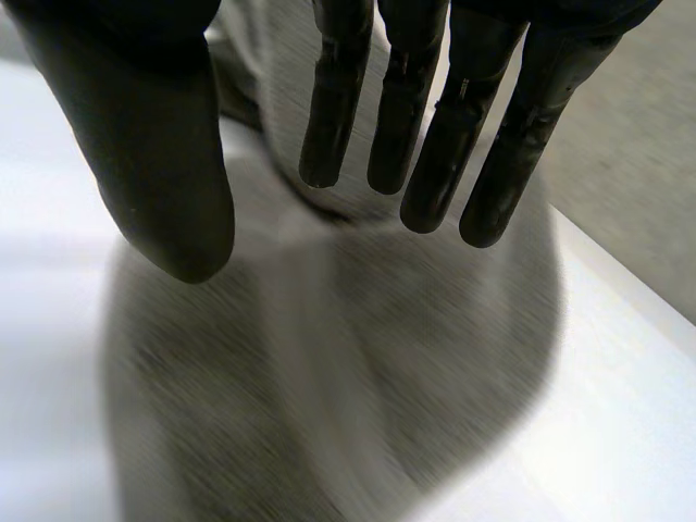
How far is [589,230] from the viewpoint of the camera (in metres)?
0.703

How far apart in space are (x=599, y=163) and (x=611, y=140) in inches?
1.51

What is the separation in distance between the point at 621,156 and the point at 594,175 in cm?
4.7

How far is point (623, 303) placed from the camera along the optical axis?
499 mm

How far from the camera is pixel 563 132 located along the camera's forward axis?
2.439 ft

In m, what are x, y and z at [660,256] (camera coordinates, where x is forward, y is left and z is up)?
(0.627, -0.468, 0.002)

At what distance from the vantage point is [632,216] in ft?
2.156

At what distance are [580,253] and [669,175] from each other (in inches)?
7.29

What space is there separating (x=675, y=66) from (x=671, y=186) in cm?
17.5

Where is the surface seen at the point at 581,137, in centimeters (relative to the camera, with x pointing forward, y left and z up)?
(72.0, -40.2, 20.3)

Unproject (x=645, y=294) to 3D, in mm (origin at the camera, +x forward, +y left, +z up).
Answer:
(597, -424, -52)

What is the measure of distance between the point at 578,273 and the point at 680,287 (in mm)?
209

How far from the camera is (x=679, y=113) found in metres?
0.616

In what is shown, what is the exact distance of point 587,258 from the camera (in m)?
0.604

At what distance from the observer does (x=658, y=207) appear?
631 mm

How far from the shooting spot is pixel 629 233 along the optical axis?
66.0 cm

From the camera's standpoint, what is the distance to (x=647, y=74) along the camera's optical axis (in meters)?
0.648
